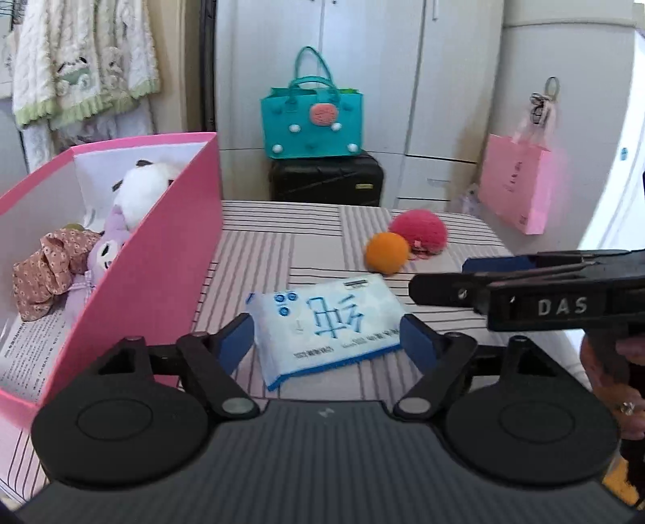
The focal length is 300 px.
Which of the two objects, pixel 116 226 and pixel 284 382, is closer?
pixel 284 382

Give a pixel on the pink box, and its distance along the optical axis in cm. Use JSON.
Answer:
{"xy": [161, 258], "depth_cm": 16.1}

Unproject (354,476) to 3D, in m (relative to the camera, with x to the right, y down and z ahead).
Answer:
(0.005, 0.037, 0.038)

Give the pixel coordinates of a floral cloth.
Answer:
[48,270]

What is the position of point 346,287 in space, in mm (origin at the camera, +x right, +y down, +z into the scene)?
(18, 33, 254)

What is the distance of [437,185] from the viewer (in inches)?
47.23

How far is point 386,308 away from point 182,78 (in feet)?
3.78

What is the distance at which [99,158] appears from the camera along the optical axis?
26.9 cm

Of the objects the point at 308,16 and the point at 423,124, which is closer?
the point at 308,16

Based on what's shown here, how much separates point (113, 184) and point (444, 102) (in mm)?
1103

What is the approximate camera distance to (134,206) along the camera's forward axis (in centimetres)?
23.5

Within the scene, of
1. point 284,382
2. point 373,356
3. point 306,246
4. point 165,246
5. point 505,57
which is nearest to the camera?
point 165,246

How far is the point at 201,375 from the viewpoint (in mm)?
74

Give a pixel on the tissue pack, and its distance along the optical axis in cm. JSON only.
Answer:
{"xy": [325, 323], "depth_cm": 21.9}

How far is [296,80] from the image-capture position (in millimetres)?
661

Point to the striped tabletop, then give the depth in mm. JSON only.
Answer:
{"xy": [282, 250], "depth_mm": 312}

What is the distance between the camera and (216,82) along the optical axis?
0.87m

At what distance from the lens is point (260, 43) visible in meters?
0.81

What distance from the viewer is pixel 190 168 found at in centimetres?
20.5

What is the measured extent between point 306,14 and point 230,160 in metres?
0.60

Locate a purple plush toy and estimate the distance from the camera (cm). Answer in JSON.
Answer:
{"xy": [107, 250], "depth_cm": 20.3}

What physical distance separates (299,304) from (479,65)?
1177 millimetres

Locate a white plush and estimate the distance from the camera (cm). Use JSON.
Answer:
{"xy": [141, 190], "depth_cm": 23.5}
